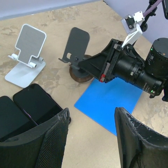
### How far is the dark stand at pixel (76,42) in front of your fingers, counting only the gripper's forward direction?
about 26.4 cm

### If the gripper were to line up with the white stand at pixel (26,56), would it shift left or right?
left

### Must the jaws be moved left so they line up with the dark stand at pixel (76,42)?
yep

